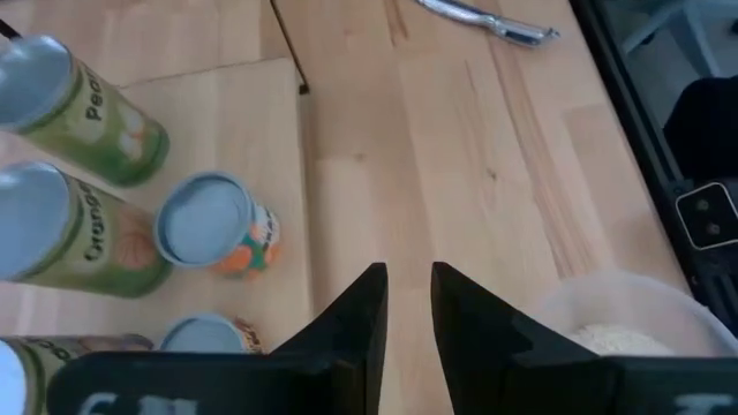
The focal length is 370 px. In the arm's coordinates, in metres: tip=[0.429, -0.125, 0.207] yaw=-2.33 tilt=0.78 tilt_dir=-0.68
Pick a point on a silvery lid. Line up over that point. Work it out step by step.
Silvery lid: at (35, 190)
Where the gripper would land: (407, 341)
Gap right in the picture ≈ -0.206 m
Gap up in the picture ≈ 0.069 m
Picture right, in the arm's axes = (cos(yaw), sin(yaw)) = (cos(-2.33), sin(-2.33)) = (-0.688, -0.725)
Picture up, in the arm's axes = (-sin(yaw), cos(yaw)) = (0.725, -0.688)
Move = gap right * picture right + gap up * picture up = -0.206 * (-0.688, -0.725) + 0.069 * (0.725, -0.688) = (0.192, 0.102) m
Goal = tip + move = (0.429, -0.125) + (0.192, 0.102) = (0.621, -0.023) m
Length of the move = sqrt(0.192^2 + 0.102^2) = 0.217 m
Lined up before moving (within 0.02 m)? 0.217 >= 0.02, so no
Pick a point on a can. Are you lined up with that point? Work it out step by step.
Can: at (65, 110)
Where the gripper would land: (407, 341)
Gap right in the picture ≈ -0.206 m
Gap up in the picture ≈ 0.124 m
Picture right, in the arm's axes = (cos(yaw), sin(yaw)) = (cos(-2.33), sin(-2.33)) = (-0.688, -0.725)
Picture up, in the arm's axes = (-sin(yaw), cos(yaw)) = (0.725, -0.688)
Move = gap right * picture right + gap up * picture up = -0.206 * (-0.688, -0.725) + 0.124 * (0.725, -0.688) = (0.232, 0.064) m
Goal = tip + move = (0.429, -0.125) + (0.232, 0.064) = (0.661, -0.061) m
Length of the move = sqrt(0.232^2 + 0.064^2) = 0.241 m
Lined up (within 0.02 m)? 0.241 >= 0.02, so no
